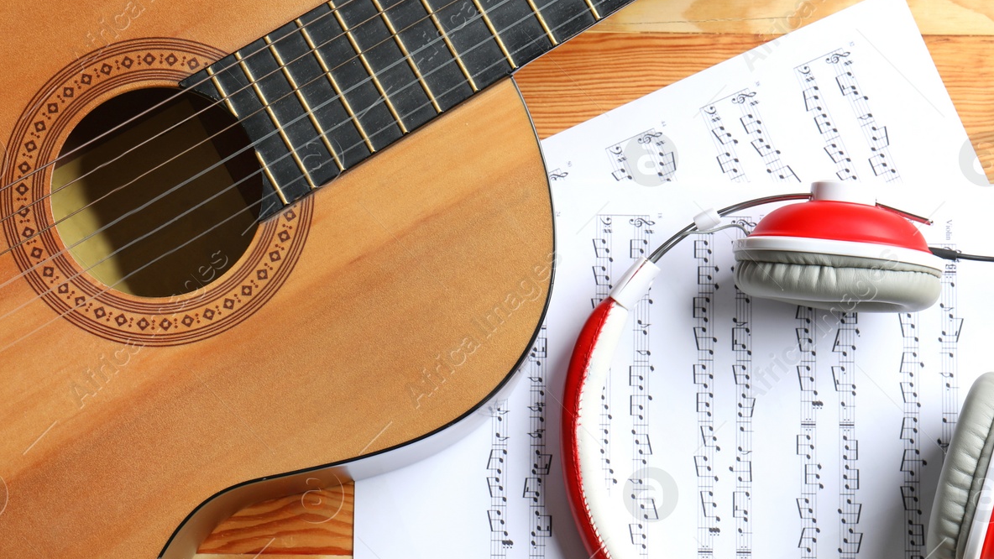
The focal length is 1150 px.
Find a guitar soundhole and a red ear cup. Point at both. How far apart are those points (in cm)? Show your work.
Guitar soundhole: pixel (144, 200), depth ≈ 47.7 cm
Red ear cup: pixel (839, 255), depth ≈ 45.6 cm
Difference across the image ≈ 28.3 cm
Depth difference = 47.7 - 45.6 = 2.1 cm
Straight-line distance = √(difference across the image² + depth difference²) = √(28.3² + 2.1²) = 28.4 cm
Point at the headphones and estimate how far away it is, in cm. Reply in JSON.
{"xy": [828, 278], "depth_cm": 46.0}
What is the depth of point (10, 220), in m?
0.431
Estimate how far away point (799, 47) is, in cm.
53.6
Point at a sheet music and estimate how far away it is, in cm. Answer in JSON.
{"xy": [729, 388], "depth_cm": 52.0}
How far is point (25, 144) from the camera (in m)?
0.436
